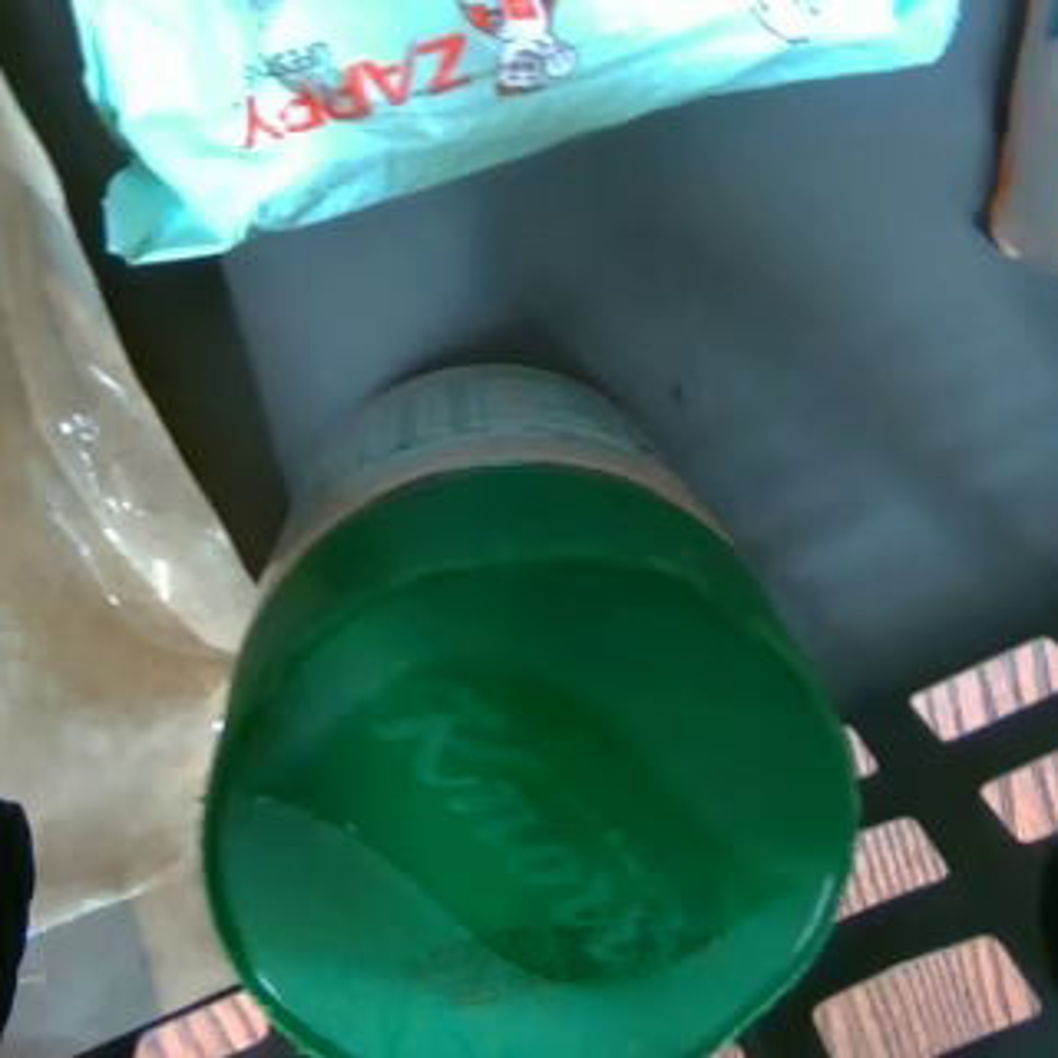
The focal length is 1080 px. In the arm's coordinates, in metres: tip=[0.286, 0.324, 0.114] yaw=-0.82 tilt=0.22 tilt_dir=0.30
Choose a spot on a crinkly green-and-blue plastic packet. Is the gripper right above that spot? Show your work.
Crinkly green-and-blue plastic packet: pixel (365, 28)
Spot straight below the gripper: (508, 801)
Error right in the image ~ -0.015 m
Error up in the image ~ 0.075 m
Image right, in the arm's axes = (cos(yaw), sin(yaw)) = (cos(-0.82), sin(-0.82)) = (0.682, -0.731)
Image up, in the arm's axes = (-sin(yaw), cos(yaw)) = (0.731, 0.682)
Move = error right * image right + error up * image up = -0.015 * (0.682, -0.731) + 0.075 * (0.731, 0.682) = (0.045, 0.062) m
Target = tip + move = (0.286, 0.324) + (0.045, 0.062) = (0.331, 0.386) m
Length of the move = sqrt(0.045**2 + 0.062**2) = 0.077 m
Lined up (within 0.02 m)? 0.077 >= 0.02, so no
